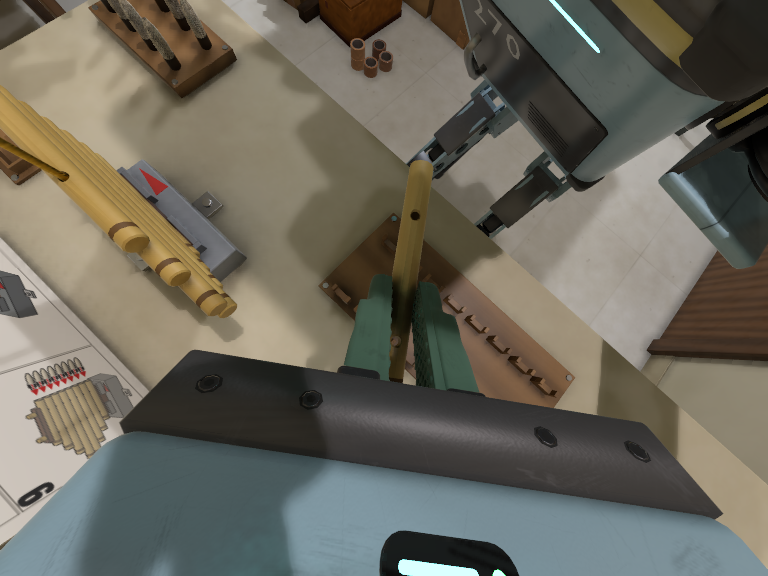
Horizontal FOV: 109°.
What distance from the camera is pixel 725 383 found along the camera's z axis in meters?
0.879

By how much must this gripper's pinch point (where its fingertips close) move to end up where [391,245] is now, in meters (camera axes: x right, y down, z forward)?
(-0.002, -0.049, 0.147)

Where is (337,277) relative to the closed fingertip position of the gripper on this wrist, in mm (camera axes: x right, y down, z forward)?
(-60, -15, 146)

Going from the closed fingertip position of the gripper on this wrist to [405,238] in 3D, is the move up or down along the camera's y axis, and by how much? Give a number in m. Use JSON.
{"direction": "up", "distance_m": 0.031}

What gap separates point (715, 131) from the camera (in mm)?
225

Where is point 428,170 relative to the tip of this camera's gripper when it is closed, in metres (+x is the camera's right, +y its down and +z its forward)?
(0.016, -0.072, 0.009)

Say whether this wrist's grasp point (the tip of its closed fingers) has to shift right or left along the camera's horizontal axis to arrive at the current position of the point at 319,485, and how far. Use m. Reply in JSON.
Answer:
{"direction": "left", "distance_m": 0.020}

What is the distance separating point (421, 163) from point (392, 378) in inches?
4.76

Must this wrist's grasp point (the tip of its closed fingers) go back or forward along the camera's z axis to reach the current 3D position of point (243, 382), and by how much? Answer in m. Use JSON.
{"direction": "back", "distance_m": 0.095}

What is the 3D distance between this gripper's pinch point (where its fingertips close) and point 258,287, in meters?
0.200

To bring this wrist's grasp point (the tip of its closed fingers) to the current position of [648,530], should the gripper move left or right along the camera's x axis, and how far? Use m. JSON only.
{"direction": "right", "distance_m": 0.034}

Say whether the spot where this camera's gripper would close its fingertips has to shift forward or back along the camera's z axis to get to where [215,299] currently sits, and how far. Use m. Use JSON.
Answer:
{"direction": "forward", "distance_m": 0.028}

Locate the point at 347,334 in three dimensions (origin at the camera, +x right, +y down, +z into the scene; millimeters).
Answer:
(-38, 49, 291)

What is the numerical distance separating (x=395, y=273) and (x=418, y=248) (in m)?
0.019

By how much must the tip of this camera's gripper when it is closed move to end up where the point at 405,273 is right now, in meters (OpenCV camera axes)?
(0.002, -0.011, -0.005)

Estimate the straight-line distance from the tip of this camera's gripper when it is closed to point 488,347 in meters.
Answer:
0.188

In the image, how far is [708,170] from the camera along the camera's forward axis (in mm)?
255

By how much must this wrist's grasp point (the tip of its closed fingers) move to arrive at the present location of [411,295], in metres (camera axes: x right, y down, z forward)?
(0.005, 0.001, -0.006)

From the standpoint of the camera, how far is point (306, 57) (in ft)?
4.260
